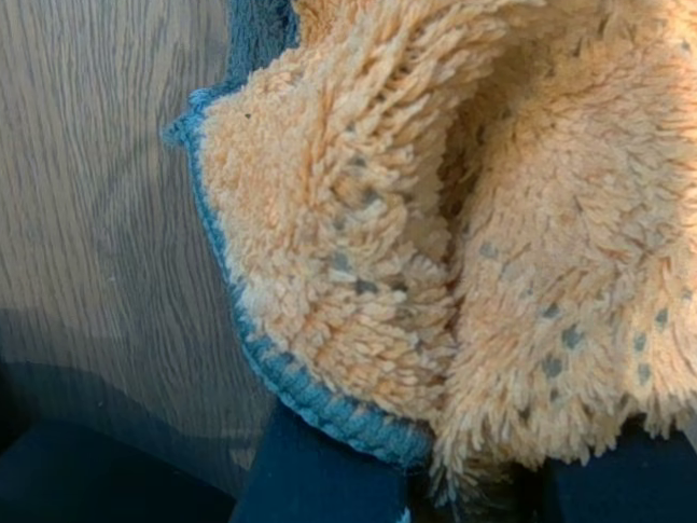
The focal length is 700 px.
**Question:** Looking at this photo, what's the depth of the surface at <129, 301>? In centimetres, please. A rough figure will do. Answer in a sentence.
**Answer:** From the lens, the surface at <129, 301> is about 48 cm away.

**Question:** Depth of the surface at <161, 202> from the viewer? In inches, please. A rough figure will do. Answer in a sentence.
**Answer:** Seen from the camera, the surface at <161, 202> lies at a depth of 18 in.

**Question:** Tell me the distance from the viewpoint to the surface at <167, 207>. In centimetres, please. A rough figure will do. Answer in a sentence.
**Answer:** The surface at <167, 207> sits 45 cm from the camera.

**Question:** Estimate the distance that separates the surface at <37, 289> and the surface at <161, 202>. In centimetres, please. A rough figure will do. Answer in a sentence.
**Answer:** A string stretched from the surface at <37, 289> to the surface at <161, 202> would measure 12 cm.

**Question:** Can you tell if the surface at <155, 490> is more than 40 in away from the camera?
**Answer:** No.

